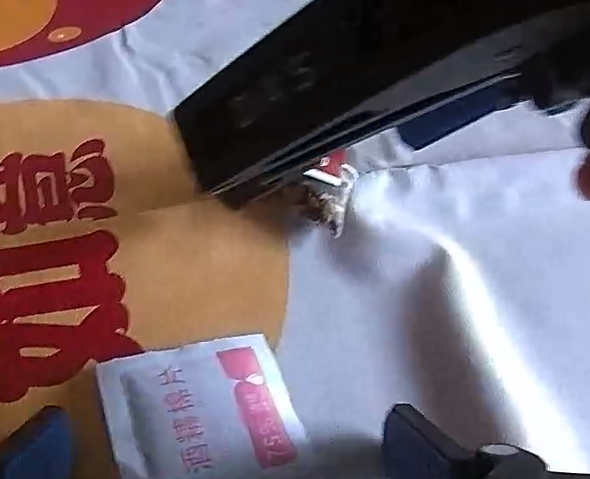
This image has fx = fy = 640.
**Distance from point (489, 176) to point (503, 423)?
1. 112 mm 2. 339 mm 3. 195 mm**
1.

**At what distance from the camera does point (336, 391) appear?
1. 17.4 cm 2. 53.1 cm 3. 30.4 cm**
1.

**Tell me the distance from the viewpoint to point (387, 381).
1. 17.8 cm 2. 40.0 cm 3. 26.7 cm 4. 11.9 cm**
1.

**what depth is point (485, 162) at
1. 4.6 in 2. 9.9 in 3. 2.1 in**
2.

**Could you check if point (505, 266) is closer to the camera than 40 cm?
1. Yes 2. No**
1.

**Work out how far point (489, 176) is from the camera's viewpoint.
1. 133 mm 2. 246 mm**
2.

